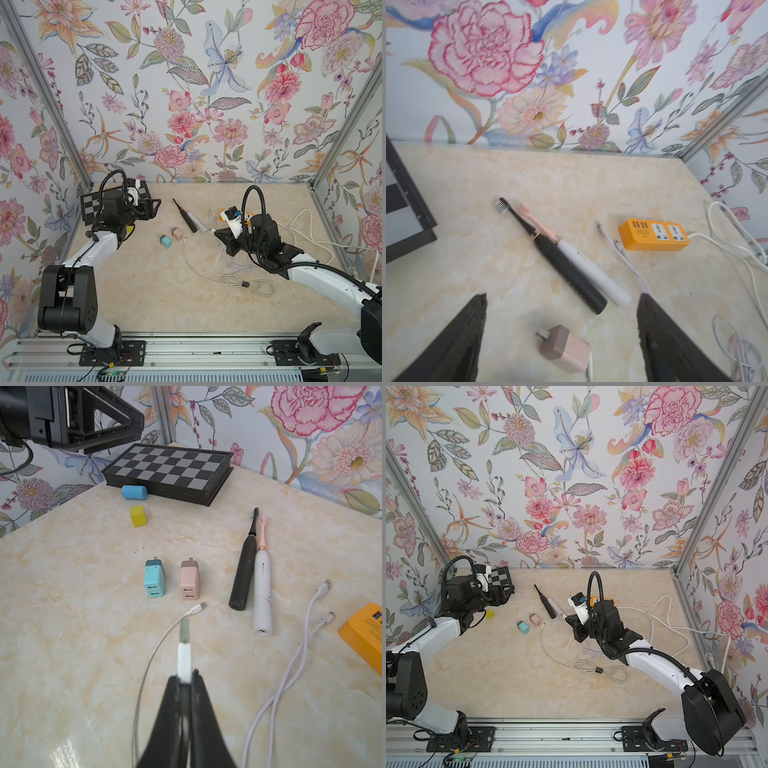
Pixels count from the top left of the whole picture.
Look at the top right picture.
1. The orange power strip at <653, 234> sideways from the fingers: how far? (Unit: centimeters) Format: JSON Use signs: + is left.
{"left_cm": -17.9}
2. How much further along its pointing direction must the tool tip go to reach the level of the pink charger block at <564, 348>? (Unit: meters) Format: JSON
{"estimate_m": 0.071}
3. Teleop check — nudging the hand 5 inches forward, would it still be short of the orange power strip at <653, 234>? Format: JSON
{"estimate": true}
